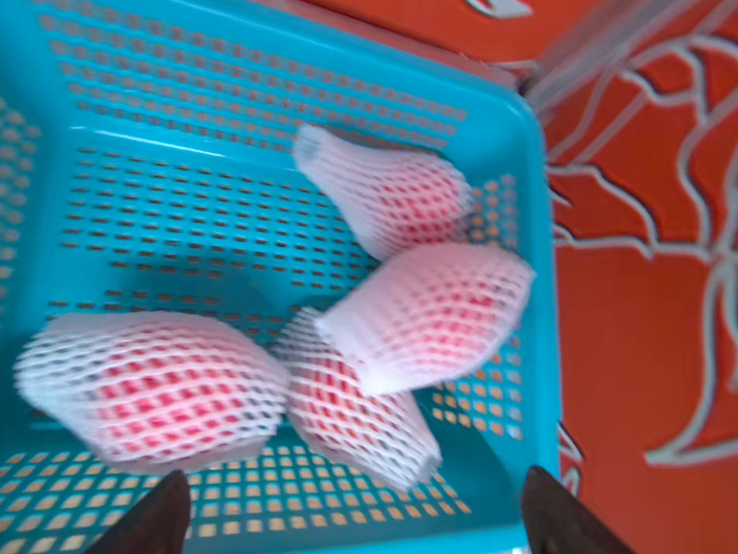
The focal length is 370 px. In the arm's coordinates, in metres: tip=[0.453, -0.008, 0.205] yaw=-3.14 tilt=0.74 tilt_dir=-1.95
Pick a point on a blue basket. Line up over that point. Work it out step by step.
Blue basket: at (77, 107)
Where the gripper would land: (288, 417)
Gap right in the picture ≈ -0.143 m
Gap up in the picture ≈ 0.181 m
Picture right, in the arm's axes = (cos(yaw), sin(yaw)) = (cos(-3.14), sin(-3.14)) = (-1.000, -0.002)
Picture up, in the arm's axes = (-sin(yaw), cos(yaw)) = (0.002, -1.000)
Move = gap right × picture right + gap up × picture up = -0.143 × (-1.000, -0.002) + 0.181 × (0.002, -1.000) = (0.143, -0.181) m
Target = tip + move = (0.453, -0.008) + (0.143, -0.181) = (0.596, -0.189) m
Length of the move = √(0.143² + (-0.181)²) = 0.231 m
Lined up before moving (within 0.02 m)? 0.231 ≥ 0.02, so no
